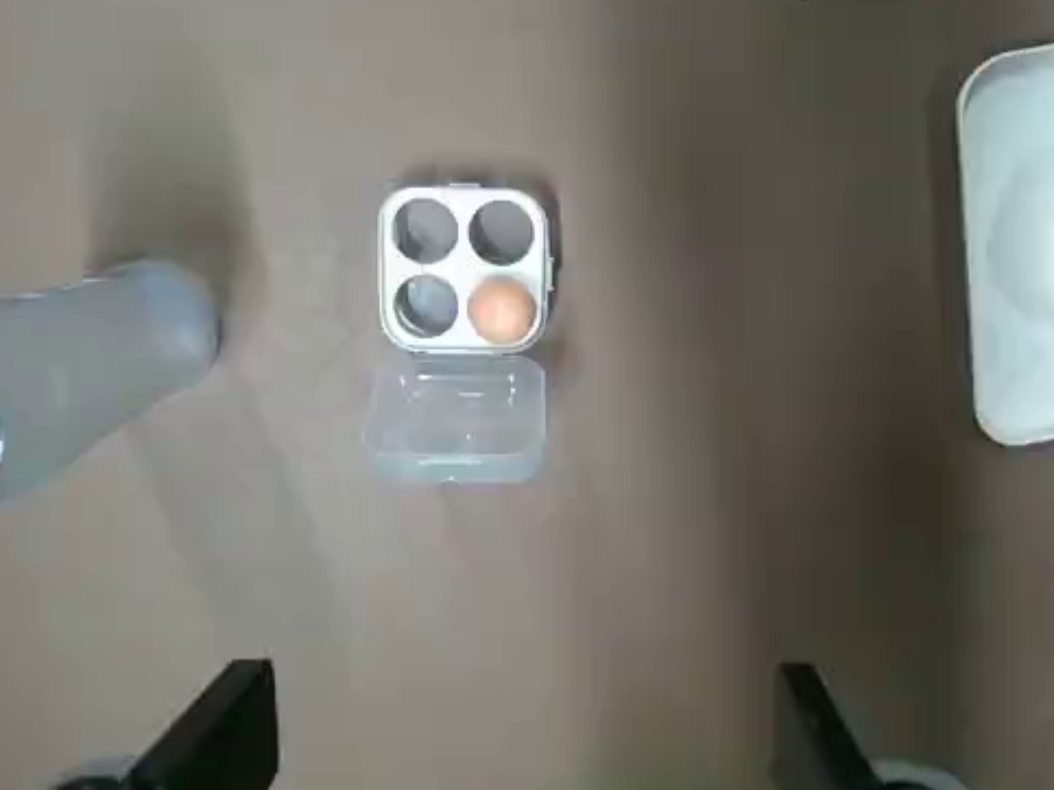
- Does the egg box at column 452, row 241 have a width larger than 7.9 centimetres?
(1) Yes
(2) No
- 1
